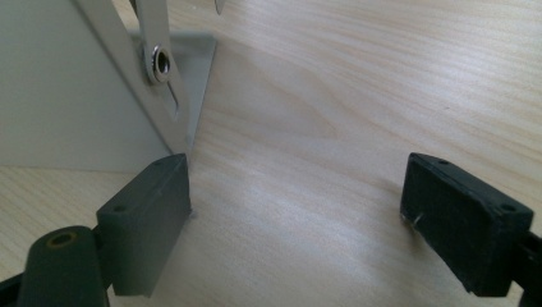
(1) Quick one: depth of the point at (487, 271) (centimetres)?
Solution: 6.0
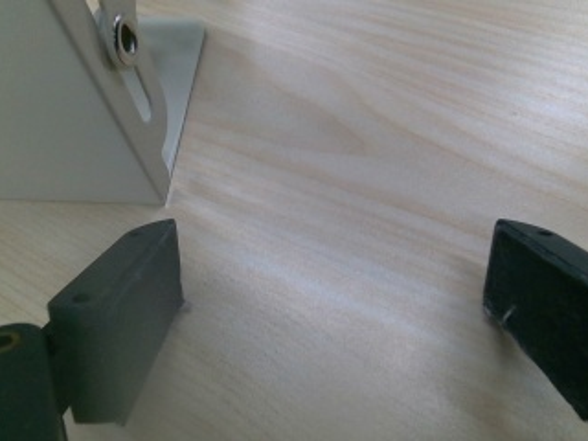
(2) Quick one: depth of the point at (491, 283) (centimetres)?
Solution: 9.2
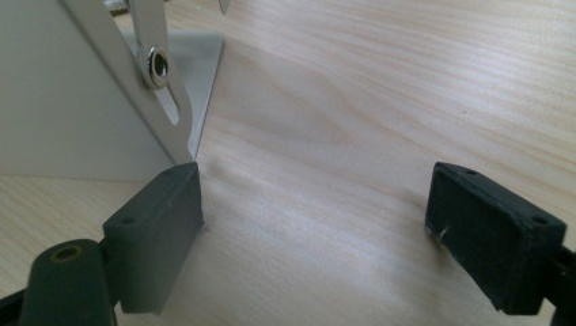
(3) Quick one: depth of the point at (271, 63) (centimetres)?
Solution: 14.0
